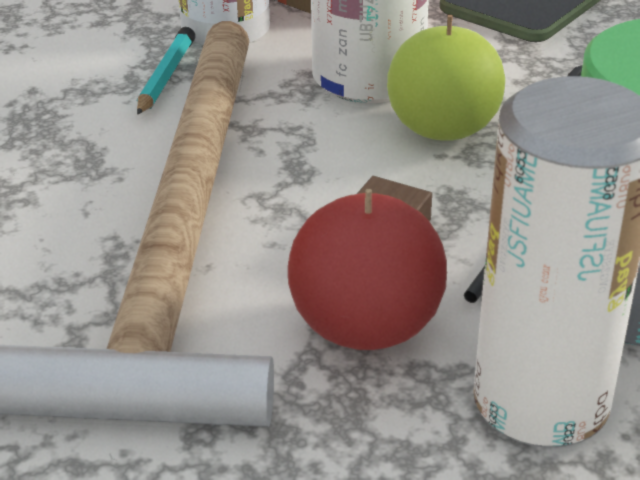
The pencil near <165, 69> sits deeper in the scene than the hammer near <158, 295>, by 179 millimetres.
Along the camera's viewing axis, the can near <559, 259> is 392 millimetres out.
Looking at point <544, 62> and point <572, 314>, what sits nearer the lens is point <572, 314>.
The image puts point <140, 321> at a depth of 472 millimetres.
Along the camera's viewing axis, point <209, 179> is 565 millimetres out.
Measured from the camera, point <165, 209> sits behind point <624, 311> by 115 millimetres.
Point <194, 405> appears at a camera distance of 447 millimetres.
